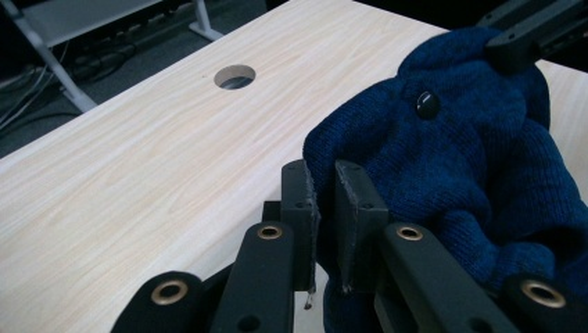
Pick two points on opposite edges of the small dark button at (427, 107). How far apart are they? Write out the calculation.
Real span ≈ 1.0 cm
Endpoints: (427, 92), (427, 118)
Span in the image = 118 − 92 = 26 px
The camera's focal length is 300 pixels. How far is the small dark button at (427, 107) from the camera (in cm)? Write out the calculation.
Distance from the camera = focal length × real span / span in the image = 300 × 1.0 / 26 = 11.5 cm
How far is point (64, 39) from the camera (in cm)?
128.1
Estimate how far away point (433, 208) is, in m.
0.096
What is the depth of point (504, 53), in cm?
14.9
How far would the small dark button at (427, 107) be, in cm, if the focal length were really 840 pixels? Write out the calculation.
Distance from the camera = focal length × real span / span in the image = 840 × 1.0 / 26 = 32.3 cm
